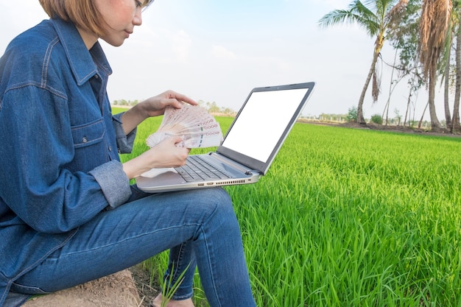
Tell me the distance from the viewpoint to the blank white laptop screen at (266, 128).
A: 1.3 m
B: 2.9 m

A: 1.3 m

Where along the depth axis is the stack of banknotes at (188, 127), counting from the camera?
A: 0.6 m
B: 0.2 m
C: 1.2 m
D: 0.3 m

C: 1.2 m

I want to know how far the laptop keyboard at (199, 170) is from the camera.
A: 1.3 m
B: 2.7 m

A: 1.3 m

